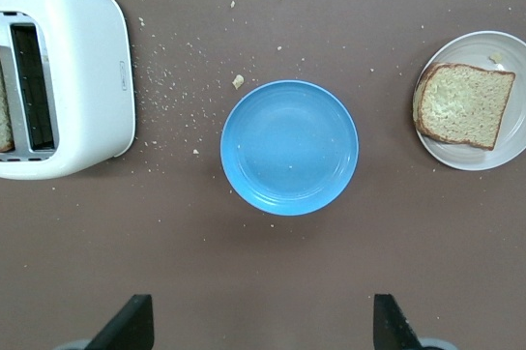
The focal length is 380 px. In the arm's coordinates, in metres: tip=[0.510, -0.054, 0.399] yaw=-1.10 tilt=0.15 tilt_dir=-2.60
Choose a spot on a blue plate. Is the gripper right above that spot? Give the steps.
Blue plate: at (288, 139)
Spot straight below the gripper: (278, 138)
Gap right in the picture ≈ 0.016 m
Gap up in the picture ≈ -0.002 m
Picture right, in the arm's axes = (cos(yaw), sin(yaw)) = (cos(-1.10), sin(-1.10)) = (0.454, -0.891)
Picture up, in the arm's axes = (-sin(yaw), cos(yaw)) = (0.891, 0.454)
Move = gap right × picture right + gap up × picture up = 0.016 × (0.454, -0.891) + (-0.002) × (0.891, 0.454) = (0.005, -0.015) m
Goal = tip + move = (0.510, -0.054) + (0.005, -0.015) = (0.515, -0.069) m
Distance to move = √(0.005² + (-0.015)²) = 0.016 m
Lined up (within 0.02 m)? 0.016 < 0.02, so yes
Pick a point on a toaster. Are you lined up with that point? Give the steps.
Toaster: at (56, 28)
Spot straight below the gripper: (278, 138)
Gap right in the picture ≈ -0.214 m
Gap up in the picture ≈ 0.142 m
Picture right, in the arm's axes = (cos(yaw), sin(yaw)) = (cos(-1.10), sin(-1.10)) = (0.454, -0.891)
Picture up, in the arm's axes = (-sin(yaw), cos(yaw)) = (0.891, 0.454)
Move = gap right × picture right + gap up × picture up = -0.214 × (0.454, -0.891) + 0.142 × (0.891, 0.454) = (0.029, 0.255) m
Goal = tip + move = (0.510, -0.054) + (0.029, 0.255) = (0.539, 0.201) m
Distance to move = √(0.029² + 0.255²) = 0.257 m
Lined up (within 0.02 m)? 0.257 ≥ 0.02, so no
